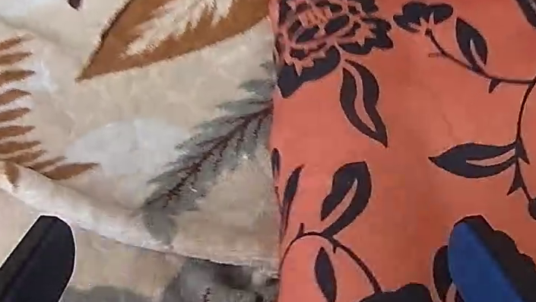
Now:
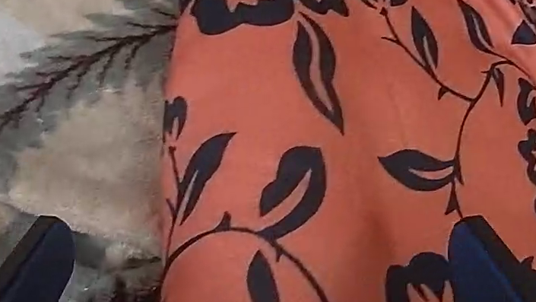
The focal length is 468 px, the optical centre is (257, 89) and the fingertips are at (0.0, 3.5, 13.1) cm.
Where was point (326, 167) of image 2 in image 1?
[370, 175]
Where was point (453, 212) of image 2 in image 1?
[517, 190]
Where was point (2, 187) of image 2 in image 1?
[166, 241]
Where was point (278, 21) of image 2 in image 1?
[328, 72]
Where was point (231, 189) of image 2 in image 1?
[303, 206]
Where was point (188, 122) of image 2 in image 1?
[281, 166]
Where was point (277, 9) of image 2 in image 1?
[328, 63]
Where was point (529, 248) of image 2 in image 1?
out of view
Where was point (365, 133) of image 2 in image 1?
[413, 140]
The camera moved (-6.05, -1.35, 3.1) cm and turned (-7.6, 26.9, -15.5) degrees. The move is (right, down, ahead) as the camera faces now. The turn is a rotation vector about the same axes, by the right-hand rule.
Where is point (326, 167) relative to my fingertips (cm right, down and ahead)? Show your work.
Match in image 1: (370, 175)
Lens distortion: small
Without the rotation = (370, 175) rotated by (7.6, -26.9, 15.5) degrees = (130, 109)
Parallax in x = 130 - 326 = -196 px
Pixels from centre = 130 - 257 = -127 px
Depth = (focal length * move right - pixels from centre * move ahead) / parallax = (468 * (-6.05) - (-127) * 3.1) / (-196) = (-2831.4 - (-393.7)) / (-196) = -2437.7 / (-196) = 12.4 cm
Right of the camera = (x - centre x) * depth / focal length = (326 - 257) * 12.4 / 468 = 1.8 cm
Down from the camera = (y - centre y) * depth / focal length = (167 - 89) * 12.4 / 468 = 2.1 cm
Offset = (right, down, depth) - fingertips = (1.8, 2.1, 12.4) - (0.0, 3.5, 13.1) = (1.8, -1.4, -0.7) cm
Would the fingertips close on that exact spot? maybe
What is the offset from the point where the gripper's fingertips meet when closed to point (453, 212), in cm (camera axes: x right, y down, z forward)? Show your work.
Match in image 1: (517, 190)
Lens distortion: large, but it has little effect on this depth
Without the rotation = (517, 190) rotated by (7.6, -26.9, 15.5) degrees = (251, 147)
Parallax in x = 251 - 453 = -202 px
Pixels from centre = 251 - 257 = -6 px
Depth = (focal length * move right - pixels from centre * move ahead) / parallax = (468 * (-6.05) - (-6) * 3.1) / (-202) = (-2831.4 - (-18.6)) / (-202) = -2812.8 / (-202) = 13.9 cm
Right of the camera ~ 6.4 cm
Down from the camera ~ 4.0 cm
Offset = (right, down, depth) - fingertips = (6.4, 4.0, 13.9) - (0.0, 3.5, 13.1) = (6.4, 0.5, 0.8) cm
Would the fingertips close on that exact spot? no
